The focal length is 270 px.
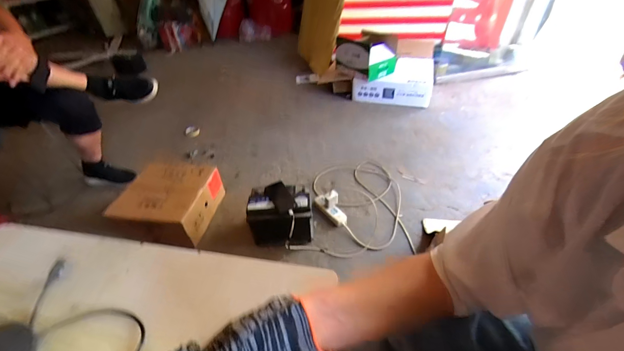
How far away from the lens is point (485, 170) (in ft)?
4.25

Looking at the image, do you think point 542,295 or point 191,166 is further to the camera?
point 191,166

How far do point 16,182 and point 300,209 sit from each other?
1.26 metres

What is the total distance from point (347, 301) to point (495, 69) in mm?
2348

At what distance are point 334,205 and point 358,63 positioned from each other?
1.03m

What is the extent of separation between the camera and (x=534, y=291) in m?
0.26

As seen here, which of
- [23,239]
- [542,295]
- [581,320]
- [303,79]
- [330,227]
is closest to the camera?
[581,320]

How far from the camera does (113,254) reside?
0.54 meters

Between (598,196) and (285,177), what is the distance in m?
1.22

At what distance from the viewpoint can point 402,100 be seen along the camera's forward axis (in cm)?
175.0

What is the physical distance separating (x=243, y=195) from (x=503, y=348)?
1.08 m

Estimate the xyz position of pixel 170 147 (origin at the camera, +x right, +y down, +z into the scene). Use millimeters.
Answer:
(-1100, -217, 2102)

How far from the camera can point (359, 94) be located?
1.83m

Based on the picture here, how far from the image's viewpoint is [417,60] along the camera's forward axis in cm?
181.2

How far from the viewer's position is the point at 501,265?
28.0cm

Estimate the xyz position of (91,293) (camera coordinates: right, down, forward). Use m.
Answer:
(-0.394, 0.210, 0.482)

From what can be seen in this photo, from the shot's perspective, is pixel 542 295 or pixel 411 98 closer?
pixel 542 295

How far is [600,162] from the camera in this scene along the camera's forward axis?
0.20 m

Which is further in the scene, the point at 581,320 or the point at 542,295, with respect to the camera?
the point at 542,295

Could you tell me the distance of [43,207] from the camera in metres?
1.25

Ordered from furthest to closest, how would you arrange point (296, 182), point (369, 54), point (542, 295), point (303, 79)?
point (303, 79) → point (369, 54) → point (296, 182) → point (542, 295)

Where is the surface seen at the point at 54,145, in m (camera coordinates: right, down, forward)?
(-1.223, -0.141, 1.285)

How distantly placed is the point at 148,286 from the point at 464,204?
3.848 feet
